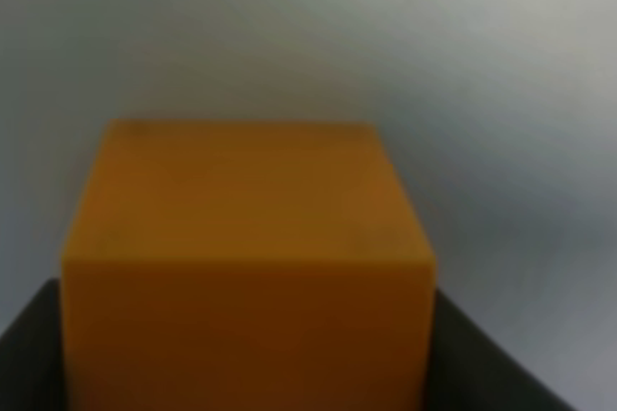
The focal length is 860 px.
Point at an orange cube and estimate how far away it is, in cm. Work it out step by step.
Location: (246, 280)
Edge pixels: (62, 278), (434, 278)
Size in pixels = 434 - 62 = 372 px
True size ≈ 4.1 cm
Distance from the camera = focal length × true size / size in pixels = 860 × 4.1 / 372 = 9.5 cm
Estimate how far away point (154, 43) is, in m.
0.126
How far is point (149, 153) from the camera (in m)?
0.120
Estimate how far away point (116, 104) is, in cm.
13.0
